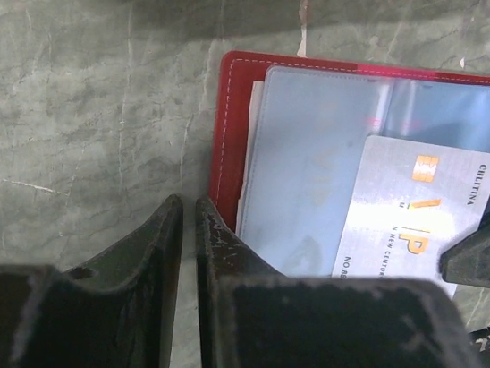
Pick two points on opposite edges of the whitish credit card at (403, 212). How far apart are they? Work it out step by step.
Physical span ≈ 5.8 cm
Edges: (351, 199), (474, 230)
Span in the image = √((474 − 351)² + (230 − 199)²) = 127 px
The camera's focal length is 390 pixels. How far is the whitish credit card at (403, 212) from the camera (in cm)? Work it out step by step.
Distance from the camera = focal length × physical span ÷ span in the image = 390 × 5.8 ÷ 127 = 17.8 cm
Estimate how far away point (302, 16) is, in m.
0.148
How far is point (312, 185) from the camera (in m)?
0.158
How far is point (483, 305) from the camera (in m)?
0.231
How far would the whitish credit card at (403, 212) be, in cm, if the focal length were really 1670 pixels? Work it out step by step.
Distance from the camera = focal length × physical span ÷ span in the image = 1670 × 5.8 ÷ 127 = 76.3 cm
